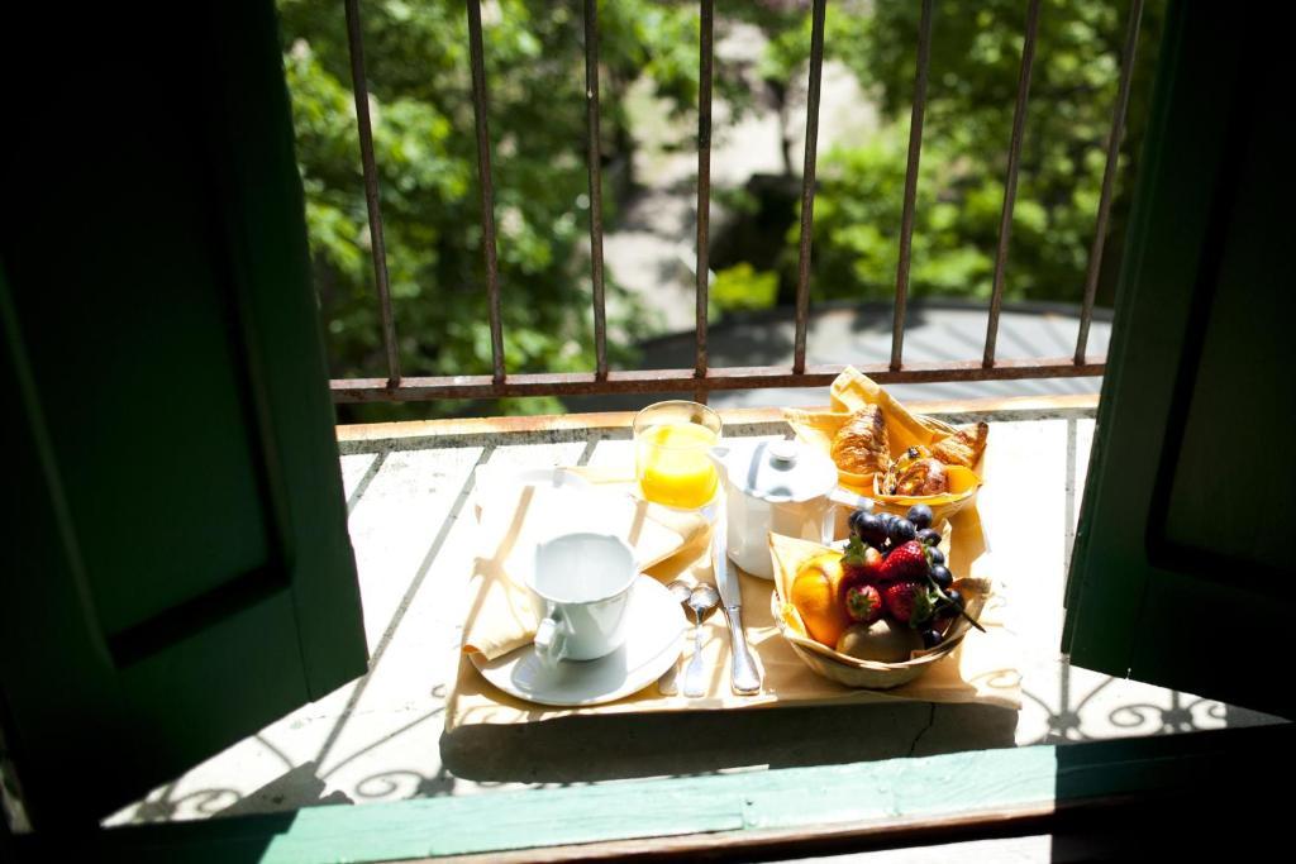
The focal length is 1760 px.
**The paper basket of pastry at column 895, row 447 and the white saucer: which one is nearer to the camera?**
The white saucer.

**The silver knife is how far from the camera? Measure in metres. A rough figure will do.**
Roughly 1.4 meters.

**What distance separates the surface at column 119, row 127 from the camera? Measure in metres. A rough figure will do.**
Roughly 1.1 meters.

